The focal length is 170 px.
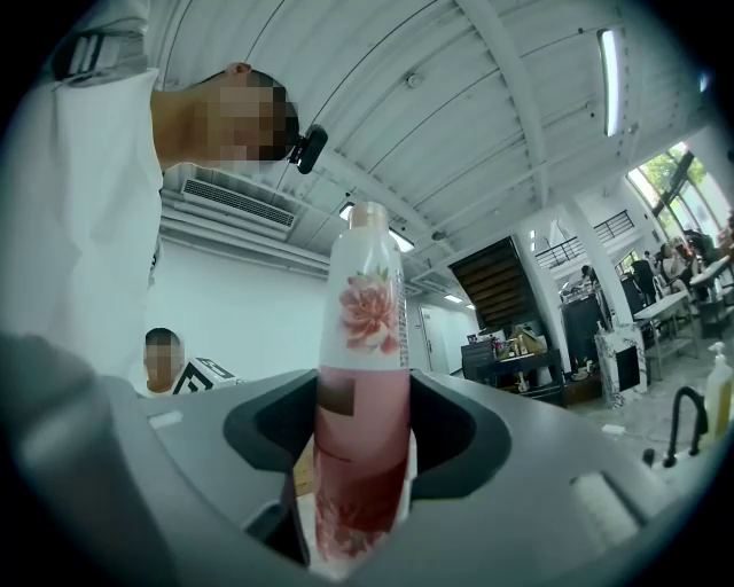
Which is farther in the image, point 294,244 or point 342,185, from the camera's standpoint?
point 294,244

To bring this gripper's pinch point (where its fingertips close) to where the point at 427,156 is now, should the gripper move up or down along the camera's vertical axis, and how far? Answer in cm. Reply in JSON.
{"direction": "up", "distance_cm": 139.8}

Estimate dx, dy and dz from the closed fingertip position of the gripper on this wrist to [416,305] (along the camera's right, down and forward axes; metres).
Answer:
(1.301, 0.394, 4.410)

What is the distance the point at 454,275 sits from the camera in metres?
3.545

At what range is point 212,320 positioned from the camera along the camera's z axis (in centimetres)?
159.4

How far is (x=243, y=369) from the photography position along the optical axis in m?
1.649

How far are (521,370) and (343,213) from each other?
8.589ft

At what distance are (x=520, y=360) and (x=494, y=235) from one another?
75.36 inches

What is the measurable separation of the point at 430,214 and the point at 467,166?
817 millimetres

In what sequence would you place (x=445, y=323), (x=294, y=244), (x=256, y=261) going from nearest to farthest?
(x=256, y=261) → (x=294, y=244) → (x=445, y=323)

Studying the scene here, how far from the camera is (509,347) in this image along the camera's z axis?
6.400ft

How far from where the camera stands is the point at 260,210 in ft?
5.305

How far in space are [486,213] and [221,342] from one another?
3991mm

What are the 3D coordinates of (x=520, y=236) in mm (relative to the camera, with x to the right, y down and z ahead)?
(2506, -863, 2253)

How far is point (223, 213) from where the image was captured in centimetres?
149.2

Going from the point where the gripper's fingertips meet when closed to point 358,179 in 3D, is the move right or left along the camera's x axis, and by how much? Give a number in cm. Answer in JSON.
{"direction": "left", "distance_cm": 9.1}

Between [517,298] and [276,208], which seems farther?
[517,298]

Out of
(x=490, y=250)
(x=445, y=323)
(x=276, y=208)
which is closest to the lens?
(x=276, y=208)

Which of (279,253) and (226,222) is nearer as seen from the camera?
(226,222)

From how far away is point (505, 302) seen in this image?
3.417 metres

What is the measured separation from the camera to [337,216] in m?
2.118

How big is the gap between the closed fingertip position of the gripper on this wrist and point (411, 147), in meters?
1.935

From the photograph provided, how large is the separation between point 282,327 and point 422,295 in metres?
3.832

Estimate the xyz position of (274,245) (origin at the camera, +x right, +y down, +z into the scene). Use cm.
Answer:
(-116.4, -53.3, 195.7)

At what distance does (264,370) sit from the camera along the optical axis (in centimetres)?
180.0

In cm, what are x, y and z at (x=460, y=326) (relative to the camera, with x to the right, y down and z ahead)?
(339.4, 138.2, 587.4)

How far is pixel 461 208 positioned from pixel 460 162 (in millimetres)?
757
